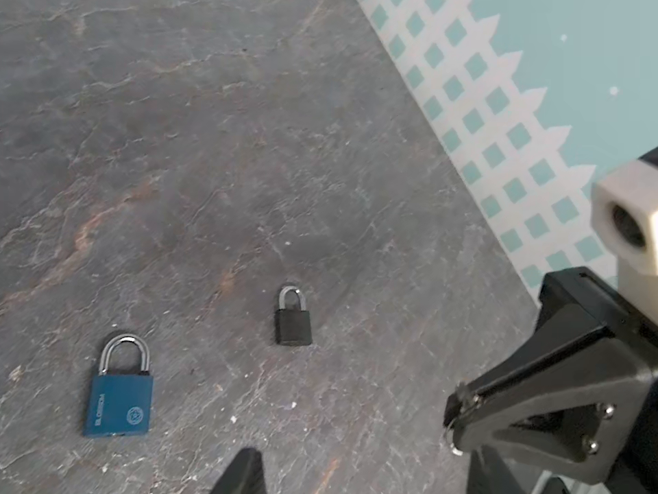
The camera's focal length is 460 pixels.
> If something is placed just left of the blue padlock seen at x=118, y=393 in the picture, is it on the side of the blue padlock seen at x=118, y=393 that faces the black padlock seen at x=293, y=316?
no
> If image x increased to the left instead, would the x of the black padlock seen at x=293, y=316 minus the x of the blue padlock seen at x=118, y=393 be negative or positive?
negative
